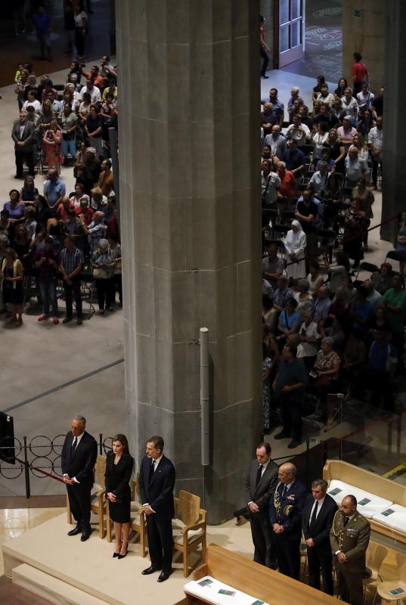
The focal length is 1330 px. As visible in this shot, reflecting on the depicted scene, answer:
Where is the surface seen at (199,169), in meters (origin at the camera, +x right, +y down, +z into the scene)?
(-0.04, -1.61, 16.08)

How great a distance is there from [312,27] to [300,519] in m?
34.1

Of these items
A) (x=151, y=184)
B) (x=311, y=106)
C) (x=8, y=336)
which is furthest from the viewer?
(x=311, y=106)

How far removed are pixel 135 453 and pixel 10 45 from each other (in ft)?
91.2

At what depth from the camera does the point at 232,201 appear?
16.4 meters

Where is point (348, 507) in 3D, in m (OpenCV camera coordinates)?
(1.63, 2.30, 14.88)

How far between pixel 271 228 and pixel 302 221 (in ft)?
2.58

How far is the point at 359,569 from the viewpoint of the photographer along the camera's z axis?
15.0 meters

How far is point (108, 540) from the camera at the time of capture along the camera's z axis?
16828 mm

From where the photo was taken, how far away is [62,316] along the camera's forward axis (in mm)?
24781

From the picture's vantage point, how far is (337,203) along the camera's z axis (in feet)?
86.6

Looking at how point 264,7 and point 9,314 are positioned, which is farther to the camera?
point 264,7

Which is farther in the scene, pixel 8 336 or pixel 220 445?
pixel 8 336

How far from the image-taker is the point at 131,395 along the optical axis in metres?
17.6

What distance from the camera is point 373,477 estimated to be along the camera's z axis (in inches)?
667

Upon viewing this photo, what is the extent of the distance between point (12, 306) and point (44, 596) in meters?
8.79

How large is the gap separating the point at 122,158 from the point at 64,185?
1037cm

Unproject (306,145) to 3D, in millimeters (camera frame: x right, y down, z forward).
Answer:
(2290, -3468, 29344)

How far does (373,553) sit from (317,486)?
1.55m

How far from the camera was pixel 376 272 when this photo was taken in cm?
2256

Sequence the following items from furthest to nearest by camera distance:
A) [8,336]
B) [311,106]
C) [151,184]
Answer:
[311,106] > [8,336] > [151,184]

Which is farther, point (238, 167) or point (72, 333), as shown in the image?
point (72, 333)

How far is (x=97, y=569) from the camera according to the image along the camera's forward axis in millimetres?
16281
